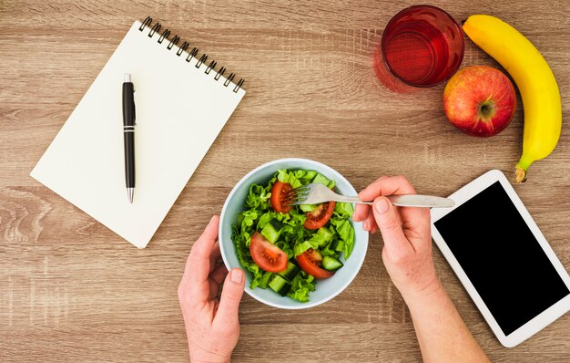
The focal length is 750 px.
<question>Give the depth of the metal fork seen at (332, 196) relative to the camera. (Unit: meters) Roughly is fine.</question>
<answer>roughly 0.74 meters</answer>
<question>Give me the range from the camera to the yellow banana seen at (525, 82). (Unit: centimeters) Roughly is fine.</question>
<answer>roughly 82 centimeters</answer>
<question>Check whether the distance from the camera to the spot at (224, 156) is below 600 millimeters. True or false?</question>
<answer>false</answer>
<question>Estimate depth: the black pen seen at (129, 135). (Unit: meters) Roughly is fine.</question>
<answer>roughly 0.79 meters</answer>
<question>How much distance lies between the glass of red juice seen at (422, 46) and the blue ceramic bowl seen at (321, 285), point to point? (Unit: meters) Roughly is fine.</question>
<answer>roughly 0.28 meters</answer>
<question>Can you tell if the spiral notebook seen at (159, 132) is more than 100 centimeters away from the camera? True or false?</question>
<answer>false</answer>
